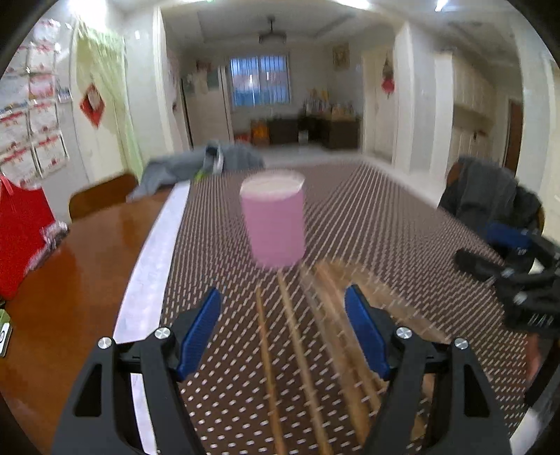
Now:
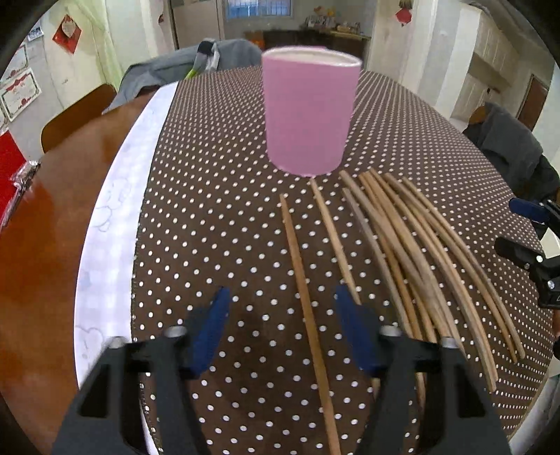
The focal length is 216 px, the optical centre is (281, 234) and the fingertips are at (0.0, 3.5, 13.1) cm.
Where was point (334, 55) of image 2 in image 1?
[287, 181]
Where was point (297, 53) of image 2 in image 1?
[262, 183]
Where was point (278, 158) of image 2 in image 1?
[258, 257]
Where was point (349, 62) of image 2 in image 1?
[297, 186]
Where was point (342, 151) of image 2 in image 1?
[305, 246]
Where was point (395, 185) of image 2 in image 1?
[342, 268]
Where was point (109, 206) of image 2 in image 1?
[140, 281]
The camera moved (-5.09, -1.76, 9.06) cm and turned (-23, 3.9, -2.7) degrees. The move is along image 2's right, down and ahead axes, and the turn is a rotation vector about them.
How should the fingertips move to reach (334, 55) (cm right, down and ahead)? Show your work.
Match in image 1: (287, 181)
Lens distortion: too large to triangulate
Depth by eye ≈ 14.6 cm
Right of the camera ≈ 4.9 cm
Down from the camera ≈ -16.8 cm
From the fingertips = (right, down, depth) − fingertips = (4.9, -16.8, 14.6) − (0.0, 3.5, 13.1) = (4.9, -20.3, 1.5) cm
Between the fingers? no
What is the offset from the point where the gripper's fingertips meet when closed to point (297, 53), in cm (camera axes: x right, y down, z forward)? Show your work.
Match in image 1: (262, 183)
Lens distortion: too large to triangulate
Depth by eye ≈ 15.0 cm
Right of the camera ≈ 1.5 cm
Down from the camera ≈ -17.2 cm
From the fingertips = (right, down, depth) − fingertips = (1.5, -17.2, 15.0) − (0.0, 3.5, 13.1) = (1.5, -20.7, 1.9) cm
Between the fingers? no
